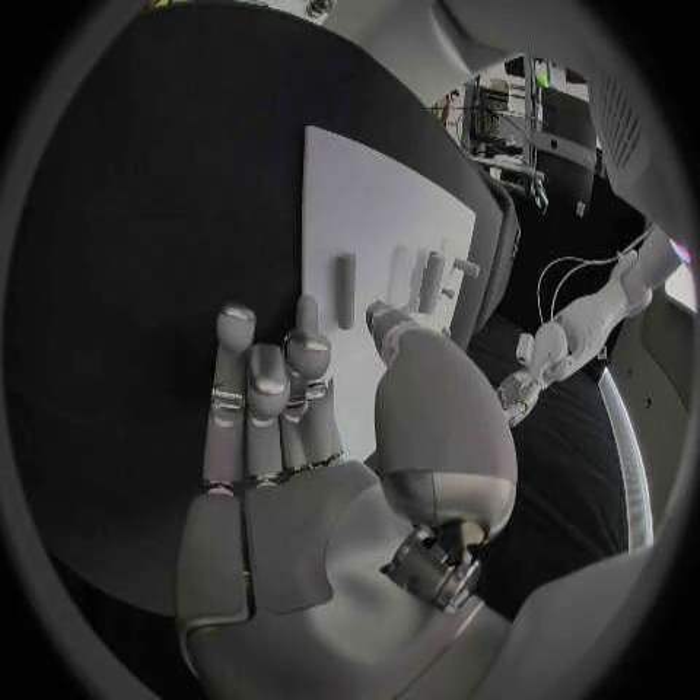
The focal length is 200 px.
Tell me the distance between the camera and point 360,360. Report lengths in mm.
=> 219 mm
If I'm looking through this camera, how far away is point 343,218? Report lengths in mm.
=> 137 mm
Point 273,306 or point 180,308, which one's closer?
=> point 180,308
